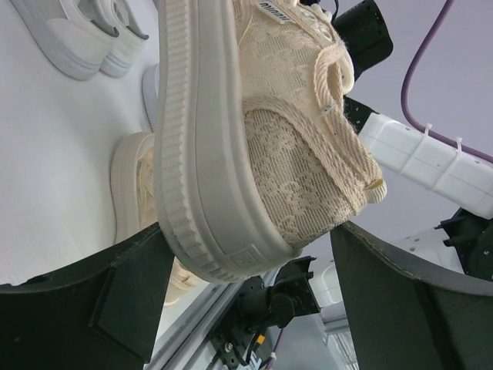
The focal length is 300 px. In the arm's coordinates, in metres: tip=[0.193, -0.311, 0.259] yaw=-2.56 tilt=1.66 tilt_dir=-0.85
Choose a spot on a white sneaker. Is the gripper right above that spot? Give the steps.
White sneaker: pixel (75, 40)
Where the gripper would land: (4, 338)
Gap right in the picture ≈ -0.136 m, ignoring height (the point only appears right of the landing spot because of the viewpoint)
Gap up in the picture ≈ 0.303 m
Picture right, in the arm's axes = (cos(yaw), sin(yaw)) = (cos(-2.56), sin(-2.56)) = (-0.836, -0.549)
Picture up, in the arm's axes = (-sin(yaw), cos(yaw)) = (0.549, -0.836)
Move = gap right × picture right + gap up × picture up = -0.136 × (-0.836, -0.549) + 0.303 × (0.549, -0.836) = (0.280, -0.179) m
Target = tip + move = (0.193, -0.311) + (0.280, -0.179) = (0.473, -0.490) m
Length of the move = √(0.280² + (-0.179)²) = 0.332 m
Lined up (within 0.02 m)? 0.332 ≥ 0.02, so no
